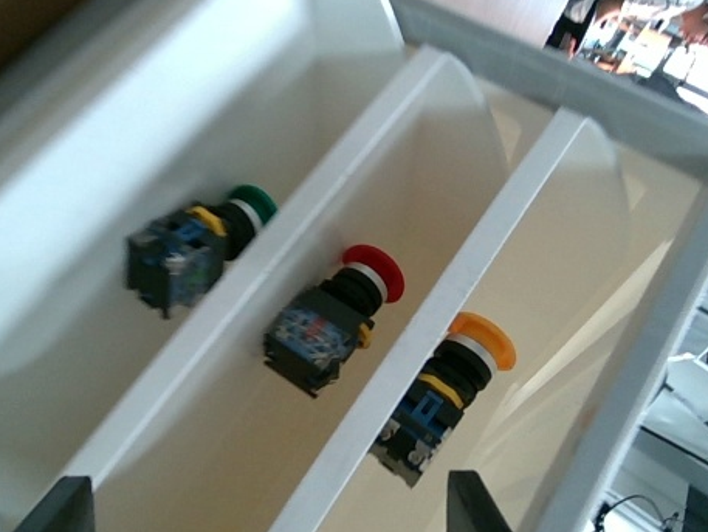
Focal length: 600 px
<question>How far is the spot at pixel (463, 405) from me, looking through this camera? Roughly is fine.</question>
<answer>29 cm.</answer>
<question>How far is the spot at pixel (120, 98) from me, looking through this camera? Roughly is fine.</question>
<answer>20 cm.</answer>
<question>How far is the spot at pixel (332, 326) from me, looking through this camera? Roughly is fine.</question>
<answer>27 cm.</answer>
